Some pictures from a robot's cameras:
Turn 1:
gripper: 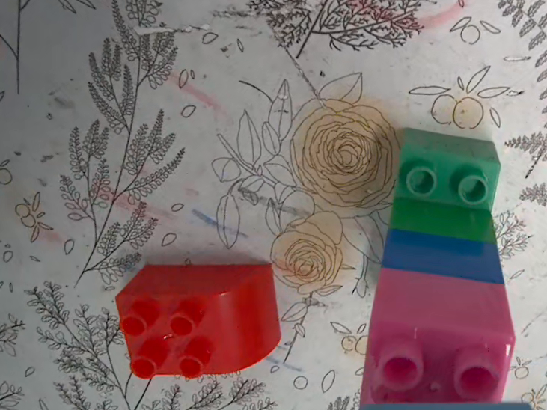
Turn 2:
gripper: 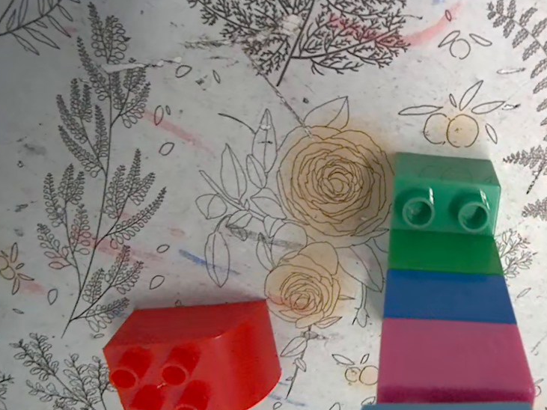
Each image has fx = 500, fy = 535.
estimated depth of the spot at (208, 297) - 19.9 cm
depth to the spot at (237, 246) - 18.7 cm
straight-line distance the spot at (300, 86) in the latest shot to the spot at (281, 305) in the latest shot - 7.6 cm
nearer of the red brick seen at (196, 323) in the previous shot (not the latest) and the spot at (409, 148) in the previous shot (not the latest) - the spot at (409, 148) in the previous shot (not the latest)
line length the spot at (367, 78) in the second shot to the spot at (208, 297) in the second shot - 9.4 cm
